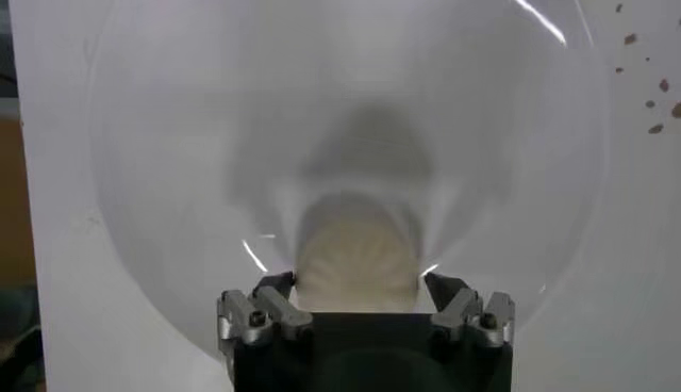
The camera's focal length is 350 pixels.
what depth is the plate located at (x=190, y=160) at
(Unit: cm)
22.6
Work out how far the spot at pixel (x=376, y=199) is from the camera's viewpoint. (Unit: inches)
9.3
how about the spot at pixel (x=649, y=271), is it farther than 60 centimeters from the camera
nope
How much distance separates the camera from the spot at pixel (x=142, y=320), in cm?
24.9
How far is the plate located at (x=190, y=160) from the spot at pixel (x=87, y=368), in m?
0.175
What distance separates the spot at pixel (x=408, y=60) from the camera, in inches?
8.8
